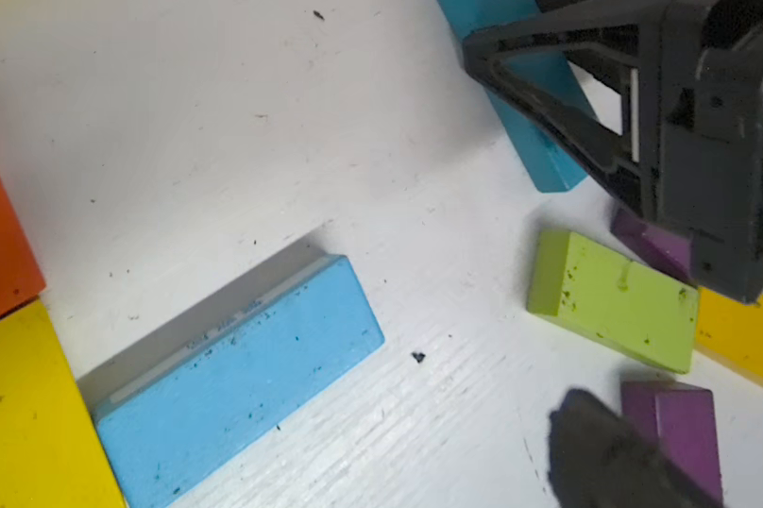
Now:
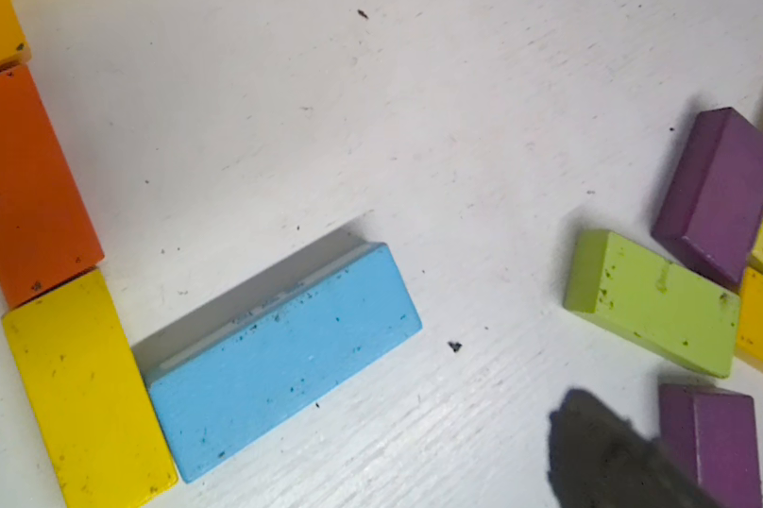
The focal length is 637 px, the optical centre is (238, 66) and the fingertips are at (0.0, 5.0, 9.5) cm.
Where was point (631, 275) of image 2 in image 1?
[592, 275]
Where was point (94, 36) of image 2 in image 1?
[31, 47]
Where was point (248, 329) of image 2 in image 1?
[203, 354]
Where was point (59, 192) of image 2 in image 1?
out of view
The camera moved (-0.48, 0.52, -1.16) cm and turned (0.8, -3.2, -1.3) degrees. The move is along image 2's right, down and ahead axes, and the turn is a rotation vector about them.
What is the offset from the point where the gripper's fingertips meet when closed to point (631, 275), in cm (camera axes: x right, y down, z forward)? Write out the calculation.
Match in image 1: (592, 275)
Lens distortion: small
Corrected for the turn = (592, 275) rotated by (-0.8, 3.2, 1.3) degrees = (637, 301)
Parallax in y = 301 - 275 = 26 px
Pixels from centre = 301 - 66 = 235 px
Depth = (focal length * move down - pixels from centre * move ahead) / parallax = (637 * 0.52 - 235 * (-1.16)) / 26 = (331.24 - (-272.6)) / 26 = 603.84 / 26 = 23.2 cm
Right of the camera ~ 14.3 cm
Down from the camera ~ 7.2 cm
Offset = (right, down, depth) - fingertips = (14.3, 7.2, 23.2) - (0.0, 5.0, 9.5) = (14.3, 2.2, 13.7) cm
If I closed now, would that point be between the fingertips? no
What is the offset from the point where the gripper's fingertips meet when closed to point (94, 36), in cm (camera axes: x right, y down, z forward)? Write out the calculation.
Match in image 1: (31, 47)
Lens distortion: small
Corrected for the turn = (31, 47) rotated by (-0.8, 3.2, 1.3) degrees = (70, 52)
Parallax in x = 70 - 94 = -24 px
Pixels from centre = 70 - 238 = -168 px
Depth = (focal length * move right - pixels from centre * move ahead) / parallax = (637 * (-0.48) - (-168) * (-1.16)) / (-24) = (-305.76 - 194.88) / (-24) = -500.64 / (-24) = 20.9 cm
Right of the camera = (x - centre x) * depth / focal length = (94 - 238) * 20.9 / 637 = -4.7 cm
Down from the camera = (y - centre y) * depth / focal length = (36 - 66) * 20.9 / 637 = -1.0 cm
Offset = (right, down, depth) - fingertips = (-4.7, -1.0, 20.9) - (0.0, 5.0, 9.5) = (-4.7, -6.0, 11.4) cm
If I closed now, would that point be between the fingertips? no
